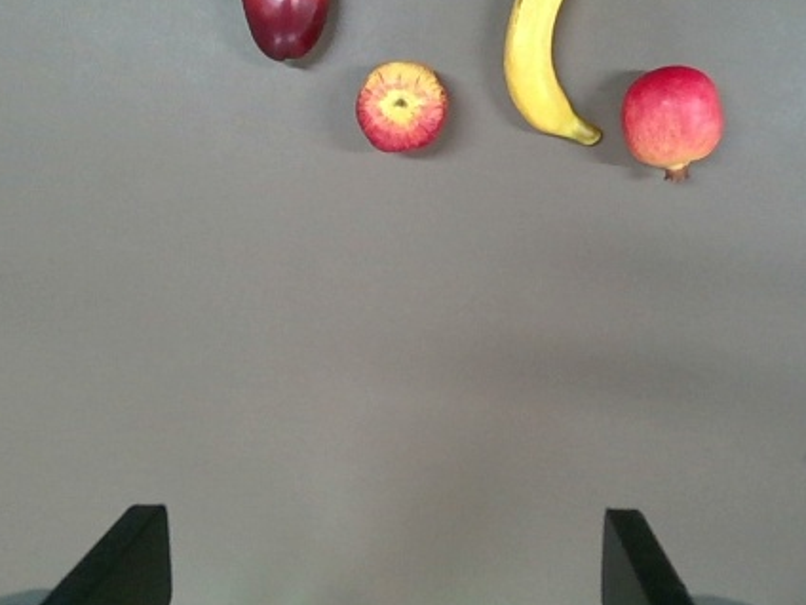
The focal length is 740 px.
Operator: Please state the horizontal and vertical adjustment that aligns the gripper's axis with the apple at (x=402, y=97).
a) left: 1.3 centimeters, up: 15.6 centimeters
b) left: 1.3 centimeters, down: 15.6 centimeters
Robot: a
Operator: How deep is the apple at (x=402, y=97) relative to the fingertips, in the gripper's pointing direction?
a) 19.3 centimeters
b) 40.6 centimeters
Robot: b
